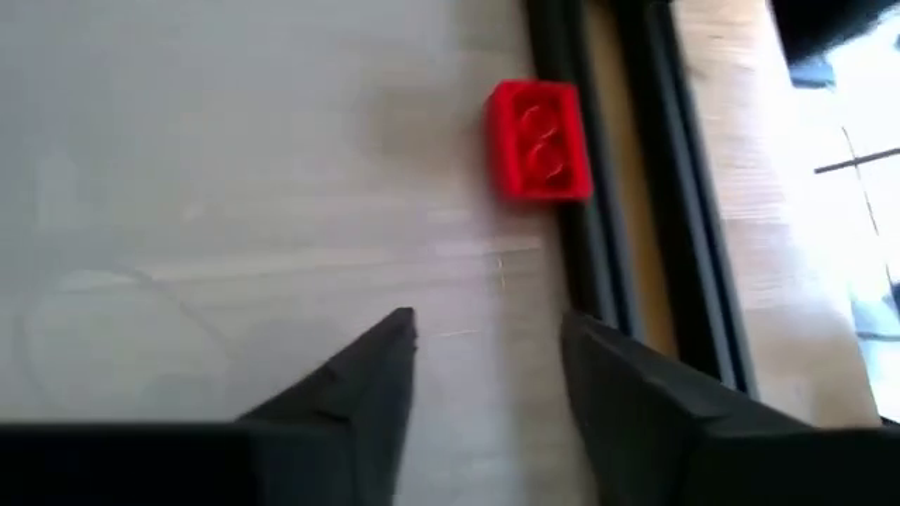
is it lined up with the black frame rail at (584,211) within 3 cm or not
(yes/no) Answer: no
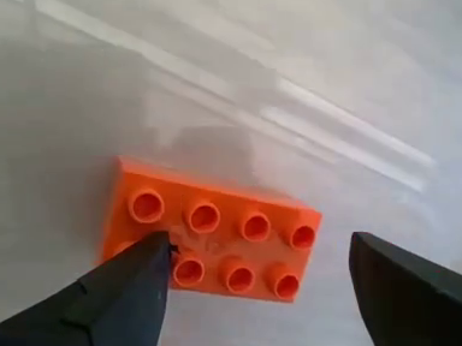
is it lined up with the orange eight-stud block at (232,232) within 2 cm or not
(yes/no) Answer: yes
